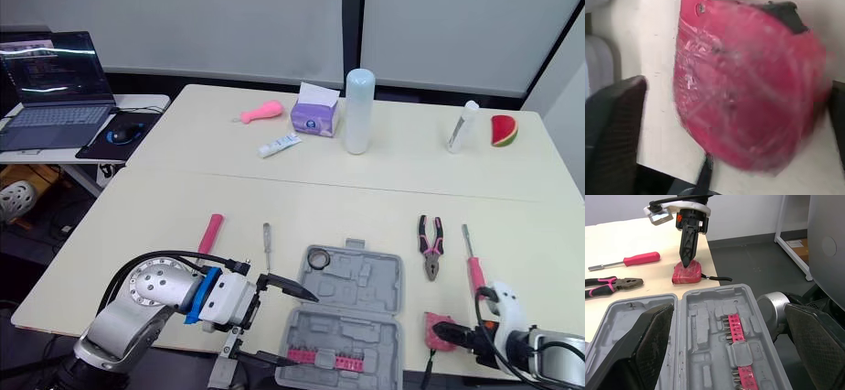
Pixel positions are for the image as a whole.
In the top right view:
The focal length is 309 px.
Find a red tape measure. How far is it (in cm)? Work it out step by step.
Position in the image: (747, 80)
Opposite edges: (742, 170), (759, 3)
Size in the image = sqrt((759 - 742)**2 + (170 - 3)**2) = 168 px
Real size ~ 5.0 cm
Depth = focal length * real size / size in the image = 309 * 5.0 / 168 = 9.2 cm
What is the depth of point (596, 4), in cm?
14.1
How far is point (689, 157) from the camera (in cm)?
14.8
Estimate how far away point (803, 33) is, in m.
0.084
